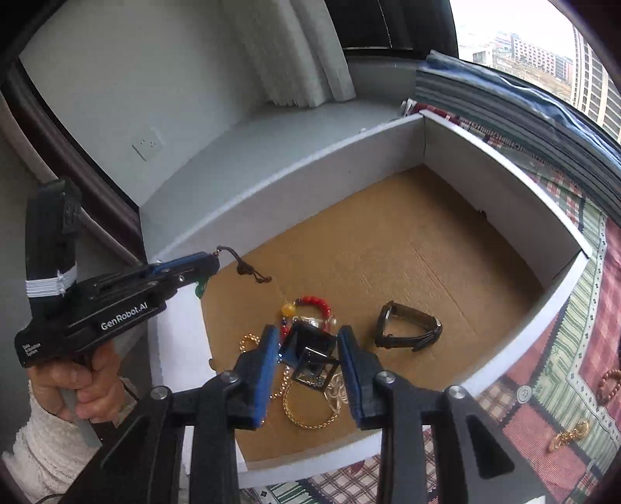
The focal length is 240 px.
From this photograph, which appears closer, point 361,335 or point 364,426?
point 364,426

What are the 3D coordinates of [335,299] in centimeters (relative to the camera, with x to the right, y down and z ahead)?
(3.5, 3.9, 28.9)

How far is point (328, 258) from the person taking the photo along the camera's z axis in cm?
32.1

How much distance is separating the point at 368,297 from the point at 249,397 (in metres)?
0.227

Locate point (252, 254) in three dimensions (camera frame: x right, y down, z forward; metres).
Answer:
(-0.087, -0.021, 0.369)

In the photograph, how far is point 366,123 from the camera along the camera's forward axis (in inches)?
19.16

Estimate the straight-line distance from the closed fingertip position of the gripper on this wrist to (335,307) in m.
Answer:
0.159

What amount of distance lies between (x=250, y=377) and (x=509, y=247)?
1.127 feet

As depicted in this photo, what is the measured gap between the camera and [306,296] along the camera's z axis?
0.295m

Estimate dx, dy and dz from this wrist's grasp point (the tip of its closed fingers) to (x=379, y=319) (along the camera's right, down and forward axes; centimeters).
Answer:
(7.1, 1.5, 9.6)

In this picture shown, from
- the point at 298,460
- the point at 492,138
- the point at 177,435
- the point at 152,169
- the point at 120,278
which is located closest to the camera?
the point at 177,435

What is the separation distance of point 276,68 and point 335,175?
1.873ft

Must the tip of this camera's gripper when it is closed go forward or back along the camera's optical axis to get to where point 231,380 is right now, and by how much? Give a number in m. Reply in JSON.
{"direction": "back", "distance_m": 0.056}

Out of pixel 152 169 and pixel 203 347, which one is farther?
pixel 152 169

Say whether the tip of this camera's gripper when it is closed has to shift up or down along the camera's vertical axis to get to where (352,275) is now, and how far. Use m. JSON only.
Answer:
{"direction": "up", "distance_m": 0.027}

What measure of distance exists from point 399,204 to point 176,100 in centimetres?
78.8

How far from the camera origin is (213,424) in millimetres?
52

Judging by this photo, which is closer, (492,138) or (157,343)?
(157,343)

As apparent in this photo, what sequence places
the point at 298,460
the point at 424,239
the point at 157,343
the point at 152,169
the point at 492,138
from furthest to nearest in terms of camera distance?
1. the point at 152,169
2. the point at 492,138
3. the point at 424,239
4. the point at 157,343
5. the point at 298,460

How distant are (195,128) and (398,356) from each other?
0.902 metres

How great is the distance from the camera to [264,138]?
1.970 feet

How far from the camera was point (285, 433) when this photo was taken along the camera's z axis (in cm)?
22.4

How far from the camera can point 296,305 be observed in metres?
0.300

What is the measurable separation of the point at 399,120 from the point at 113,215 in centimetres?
80.5

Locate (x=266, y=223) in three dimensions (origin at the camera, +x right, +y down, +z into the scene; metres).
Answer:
(-0.059, -0.066, 0.341)

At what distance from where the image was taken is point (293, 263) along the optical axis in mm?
336

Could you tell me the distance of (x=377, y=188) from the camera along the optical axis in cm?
35.6
